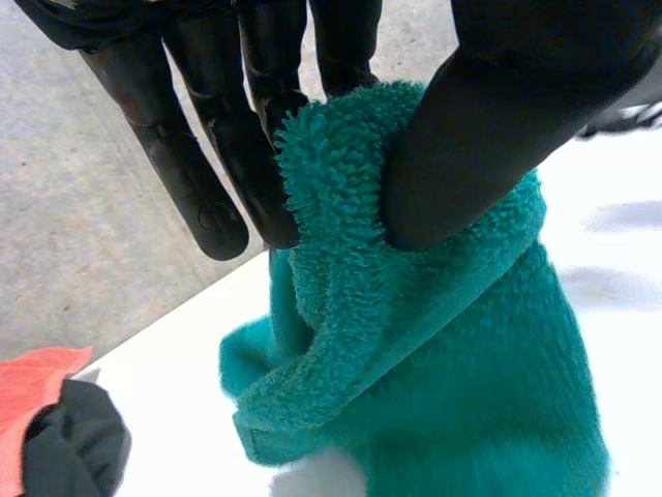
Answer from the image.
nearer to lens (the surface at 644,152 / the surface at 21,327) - the surface at 644,152
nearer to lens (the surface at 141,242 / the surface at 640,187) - the surface at 640,187
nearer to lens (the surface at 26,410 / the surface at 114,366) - the surface at 26,410
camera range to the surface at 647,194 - 42.0cm
